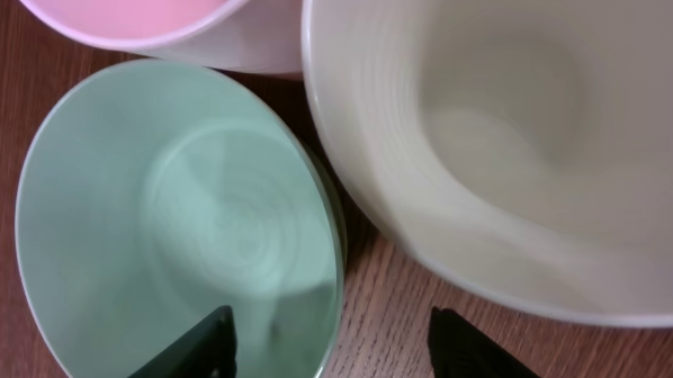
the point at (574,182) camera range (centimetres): 11.7
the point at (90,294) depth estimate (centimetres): 14.2
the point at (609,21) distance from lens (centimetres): 11.0
